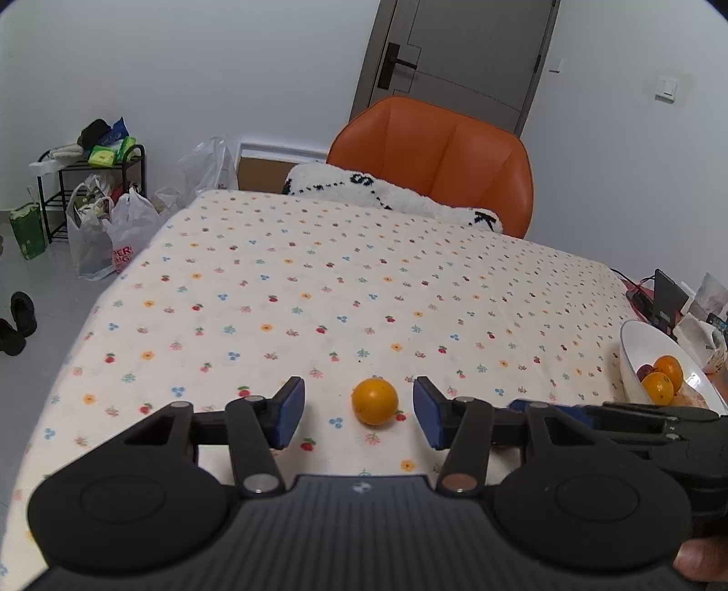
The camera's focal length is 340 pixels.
Input: Determine the physical width of the small orange near <375, 401>. Report lengths in centimeters.
Output: 2.5 cm
Input: What's the depth of the rack near <125, 166> in this frame?
[a] 56.9 cm [b] 115.9 cm
Output: [b] 115.9 cm
Input: Find the distance between the white fluffy cushion near <387, 190> and the camera.
[a] 68.7 cm [b] 40.1 cm
Output: [a] 68.7 cm
Input: Which of the small orange near <375, 401> and the white bowl near <637, 338> is at the greater distance from the camera?
[a] the small orange [b] the white bowl
Output: [b] the white bowl
